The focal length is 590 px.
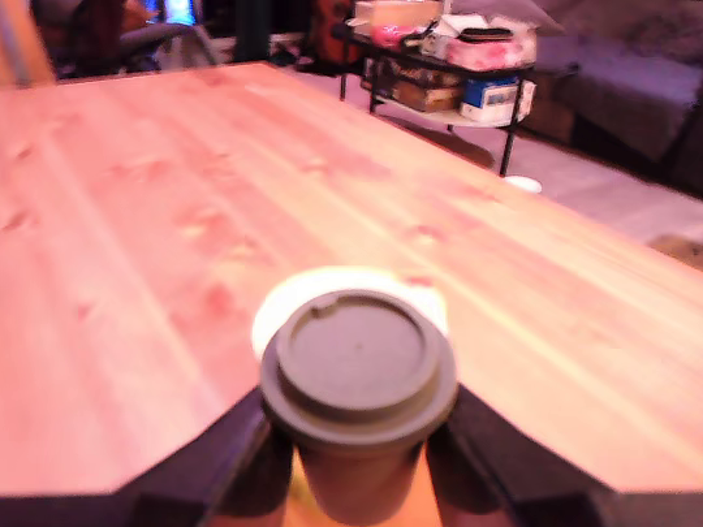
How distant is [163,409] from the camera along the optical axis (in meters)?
0.306

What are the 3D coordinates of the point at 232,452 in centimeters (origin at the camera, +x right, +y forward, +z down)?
(-1.8, 8.9, 2.8)

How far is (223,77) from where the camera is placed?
34.80 inches

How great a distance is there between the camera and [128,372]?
327 millimetres

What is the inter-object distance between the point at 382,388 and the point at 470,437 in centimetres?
1.6

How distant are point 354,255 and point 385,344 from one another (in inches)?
13.45

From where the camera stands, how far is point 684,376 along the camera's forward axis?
0.350 metres

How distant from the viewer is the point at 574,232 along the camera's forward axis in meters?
0.498

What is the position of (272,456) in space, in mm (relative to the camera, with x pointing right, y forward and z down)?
(-14, 102, 33)

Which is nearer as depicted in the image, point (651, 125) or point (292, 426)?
point (292, 426)

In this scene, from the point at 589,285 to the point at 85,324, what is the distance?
13.48 inches

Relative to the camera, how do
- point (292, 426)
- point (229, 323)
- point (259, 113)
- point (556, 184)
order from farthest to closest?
point (556, 184) → point (259, 113) → point (229, 323) → point (292, 426)

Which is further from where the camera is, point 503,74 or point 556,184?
point 556,184

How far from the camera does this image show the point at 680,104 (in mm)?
2247

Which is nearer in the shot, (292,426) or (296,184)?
(292,426)

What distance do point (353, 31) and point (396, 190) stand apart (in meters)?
2.094

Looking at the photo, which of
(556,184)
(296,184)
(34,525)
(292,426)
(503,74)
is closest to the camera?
(34,525)

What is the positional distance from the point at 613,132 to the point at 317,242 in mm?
2364

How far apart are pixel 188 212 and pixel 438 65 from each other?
1.798 m

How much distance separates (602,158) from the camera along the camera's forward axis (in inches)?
102.13

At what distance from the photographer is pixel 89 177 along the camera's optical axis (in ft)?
1.793

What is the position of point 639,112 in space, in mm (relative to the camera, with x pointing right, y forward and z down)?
(1142, 2369, -601)

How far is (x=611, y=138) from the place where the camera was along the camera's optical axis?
251.8 cm
